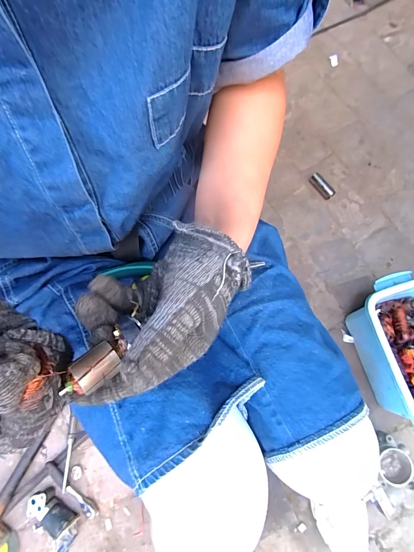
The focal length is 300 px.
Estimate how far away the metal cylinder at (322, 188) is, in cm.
81.1
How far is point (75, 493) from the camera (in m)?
0.63
